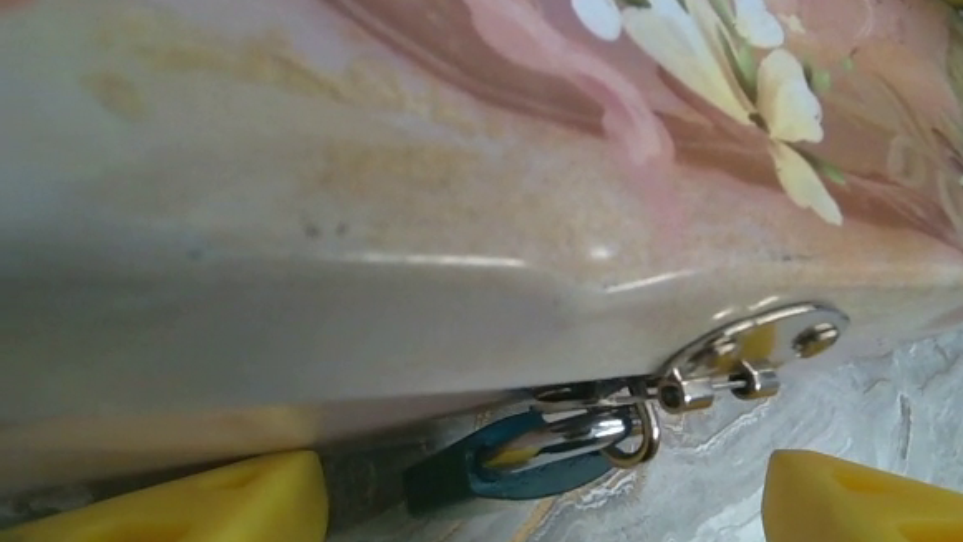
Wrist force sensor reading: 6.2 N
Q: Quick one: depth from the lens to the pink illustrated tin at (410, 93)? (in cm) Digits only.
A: 3.6
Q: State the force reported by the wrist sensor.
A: 6.2 N
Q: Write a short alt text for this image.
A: Floral painted box with teal padlock
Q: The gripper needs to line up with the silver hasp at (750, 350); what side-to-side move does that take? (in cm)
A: right by 2.1
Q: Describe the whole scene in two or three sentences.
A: A shiny box decorated in pink, cream and brown tones with white flowers fills most of the view. At its edge, a silver metal hasp holds a dark teal padlock. Below are a grey, marble-patterned surface and the tips of two yellow gripper fingers.
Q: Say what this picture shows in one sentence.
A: A close-up of a glossy box painted with pale flowers, with a shiny metal hasp and a teal padlock at its edge, seen between two yellow gripper fingers.
